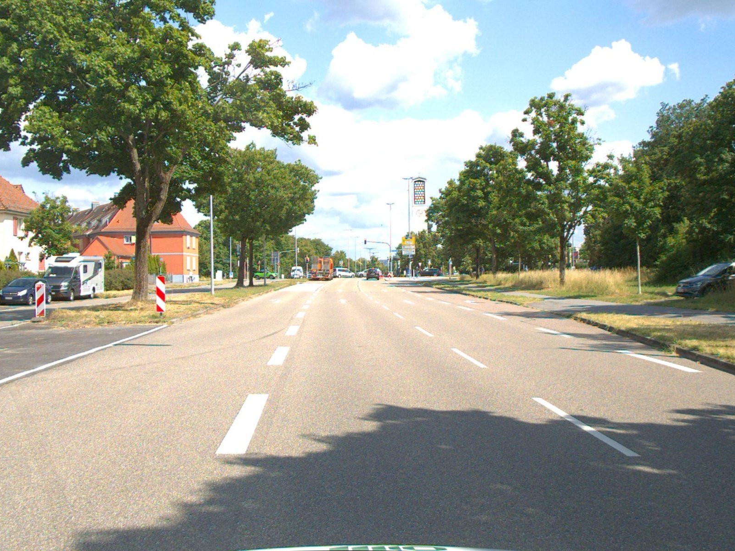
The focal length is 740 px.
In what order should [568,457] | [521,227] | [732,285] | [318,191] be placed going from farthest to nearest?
1. [318,191]
2. [521,227]
3. [732,285]
4. [568,457]

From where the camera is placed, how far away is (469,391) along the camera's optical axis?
959 cm

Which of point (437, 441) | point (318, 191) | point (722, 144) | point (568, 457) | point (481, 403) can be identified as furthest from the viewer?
point (318, 191)

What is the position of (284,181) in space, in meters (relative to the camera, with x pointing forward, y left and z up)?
(57.40, 6.47, 6.95)

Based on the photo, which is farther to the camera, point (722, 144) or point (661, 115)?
point (661, 115)

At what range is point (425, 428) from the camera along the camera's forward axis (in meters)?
7.20

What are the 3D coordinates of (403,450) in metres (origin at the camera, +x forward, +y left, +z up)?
(6.37, -0.31, -1.43)

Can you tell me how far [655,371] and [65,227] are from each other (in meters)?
48.6

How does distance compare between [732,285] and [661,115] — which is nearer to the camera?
[732,285]

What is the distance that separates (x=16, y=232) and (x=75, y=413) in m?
58.0

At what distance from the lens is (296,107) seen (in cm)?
2803

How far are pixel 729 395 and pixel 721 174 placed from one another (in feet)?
163

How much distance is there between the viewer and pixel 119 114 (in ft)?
77.3

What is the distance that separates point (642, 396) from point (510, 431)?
3.12 meters

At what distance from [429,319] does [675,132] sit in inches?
1724

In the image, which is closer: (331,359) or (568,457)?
(568,457)

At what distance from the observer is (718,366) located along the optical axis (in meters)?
12.6

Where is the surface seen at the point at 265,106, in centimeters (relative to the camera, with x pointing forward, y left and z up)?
(3036, 418, 664)

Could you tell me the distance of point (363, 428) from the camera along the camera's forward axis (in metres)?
7.20

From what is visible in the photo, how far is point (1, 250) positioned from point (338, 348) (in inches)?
2051

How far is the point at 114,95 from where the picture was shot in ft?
82.4

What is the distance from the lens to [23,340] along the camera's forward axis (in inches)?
648

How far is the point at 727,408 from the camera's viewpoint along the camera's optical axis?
8746mm
